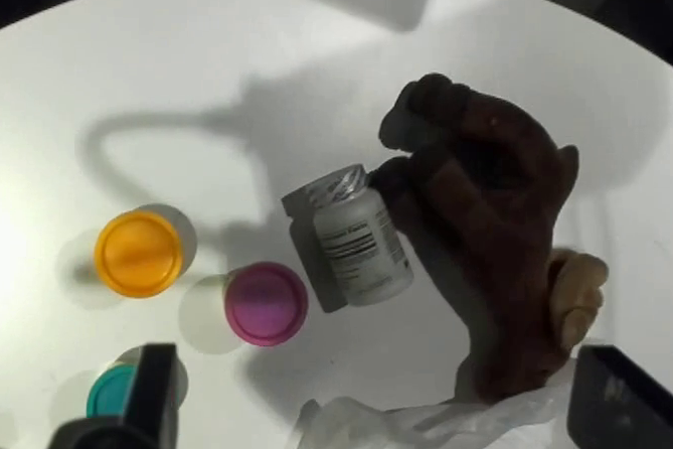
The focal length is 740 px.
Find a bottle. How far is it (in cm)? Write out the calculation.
Pixel: (353, 226)
Opposite edges: (331, 174), (384, 299)
Apparent size = √((384 − 331)² + (299 − 174)²) = 136 px
Actual size ≈ 8.7 cm
Distance = focal length × actual size / apparent size = 740 × 8.7 / 136 = 47.3 cm
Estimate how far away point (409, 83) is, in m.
0.49
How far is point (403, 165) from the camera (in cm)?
47.5
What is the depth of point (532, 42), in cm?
50.4
